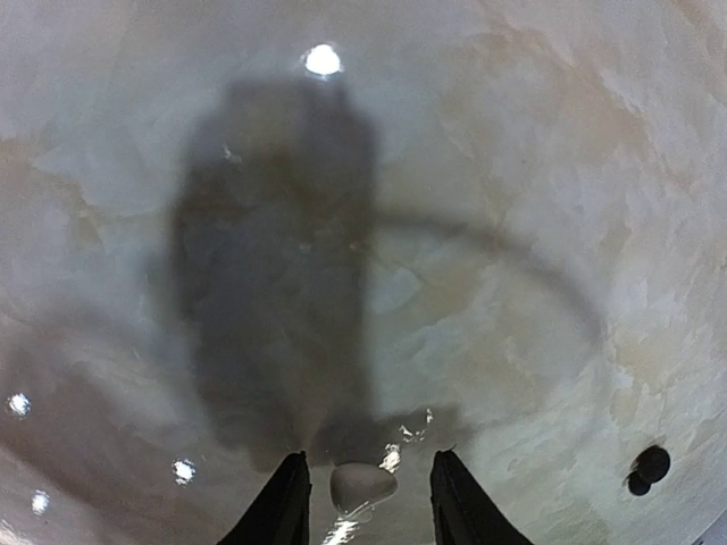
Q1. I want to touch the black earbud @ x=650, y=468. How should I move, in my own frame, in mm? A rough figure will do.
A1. 130 millimeters to the right, 50 millimeters down and 16 millimeters forward in the gripper frame.

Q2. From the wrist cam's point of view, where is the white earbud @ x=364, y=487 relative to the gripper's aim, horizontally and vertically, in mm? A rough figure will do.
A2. Correction is 2 millimeters to the left and 9 millimeters down.

